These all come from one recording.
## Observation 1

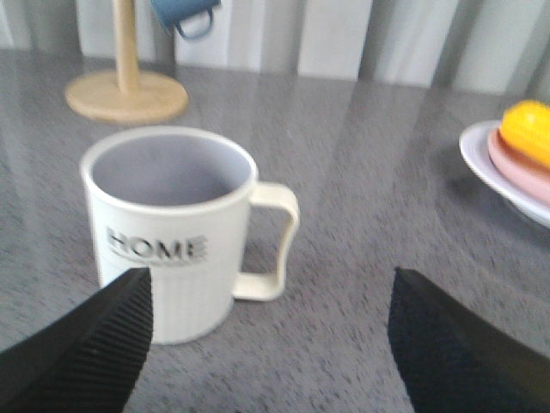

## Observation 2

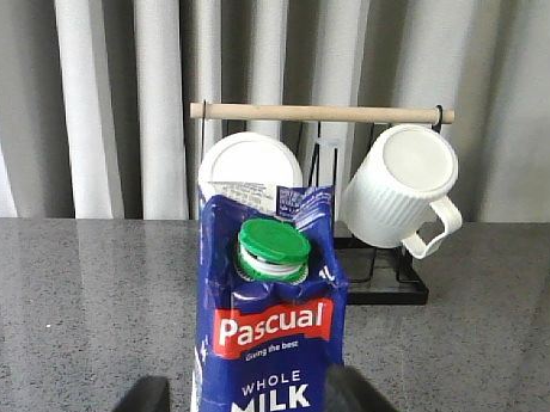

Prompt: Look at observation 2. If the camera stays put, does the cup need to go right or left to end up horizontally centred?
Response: left

